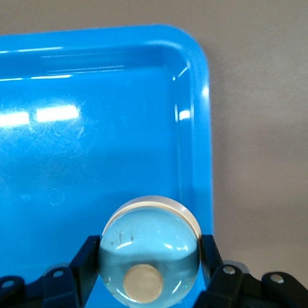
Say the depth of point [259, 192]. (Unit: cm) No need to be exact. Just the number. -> 21
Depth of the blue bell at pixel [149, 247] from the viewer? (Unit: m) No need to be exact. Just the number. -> 0.12
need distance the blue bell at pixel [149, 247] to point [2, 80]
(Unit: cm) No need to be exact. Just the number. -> 20
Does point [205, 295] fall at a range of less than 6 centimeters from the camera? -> No
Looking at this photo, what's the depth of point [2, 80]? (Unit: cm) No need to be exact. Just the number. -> 22
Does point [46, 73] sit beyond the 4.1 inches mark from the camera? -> Yes
